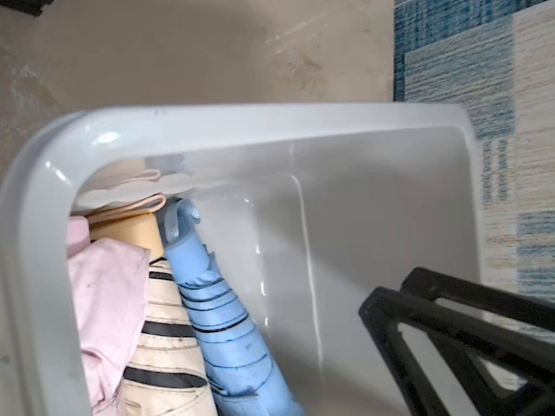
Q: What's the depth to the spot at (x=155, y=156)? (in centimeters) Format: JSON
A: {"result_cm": 11.6}
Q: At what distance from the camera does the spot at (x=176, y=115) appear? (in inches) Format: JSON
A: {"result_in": 4.7}
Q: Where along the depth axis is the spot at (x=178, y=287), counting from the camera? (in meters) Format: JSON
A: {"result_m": 0.241}
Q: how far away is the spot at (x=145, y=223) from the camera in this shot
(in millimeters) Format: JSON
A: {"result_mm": 218}
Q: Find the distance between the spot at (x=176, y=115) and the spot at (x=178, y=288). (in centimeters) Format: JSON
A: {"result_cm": 14.1}
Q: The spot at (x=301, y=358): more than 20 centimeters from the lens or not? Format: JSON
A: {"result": true}
